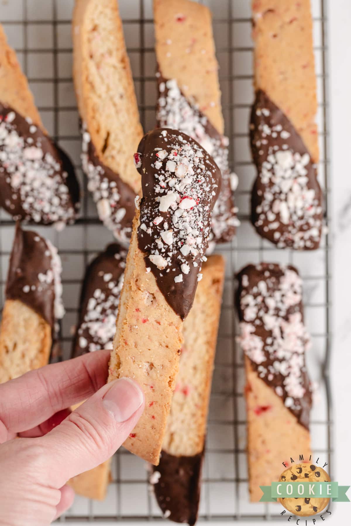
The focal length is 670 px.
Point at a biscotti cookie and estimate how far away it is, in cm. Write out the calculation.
Position in the image: (161, 273)
Endpoints: (140, 455), (180, 134)
Size in pixels = √((180 - 140)² + (455 - 134)²) = 323 px
True size ≈ 12.3 cm
Depth = focal length · true size / size in pixels = 670 · 12.3 / 323 = 25.5 cm
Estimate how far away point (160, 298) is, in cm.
25.3
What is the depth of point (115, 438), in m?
0.255
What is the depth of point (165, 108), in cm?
35.5
